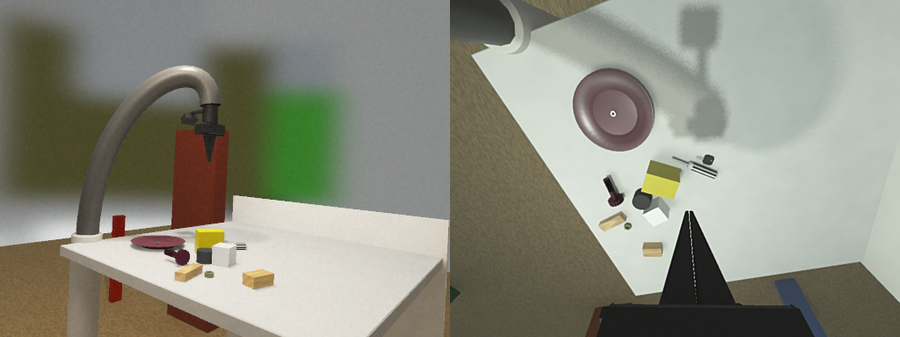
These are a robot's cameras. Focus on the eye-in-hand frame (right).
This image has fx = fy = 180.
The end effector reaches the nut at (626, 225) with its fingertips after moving 6 inches left, 10 inches down and 10 inches forward.
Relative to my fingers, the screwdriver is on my right.
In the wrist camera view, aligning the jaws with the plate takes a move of 6 inches left and 3 inches up.
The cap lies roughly 12 inches from the fingertips.
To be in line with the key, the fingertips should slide 2 inches right.
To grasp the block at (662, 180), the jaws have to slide left.
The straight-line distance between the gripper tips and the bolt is 13 inches.
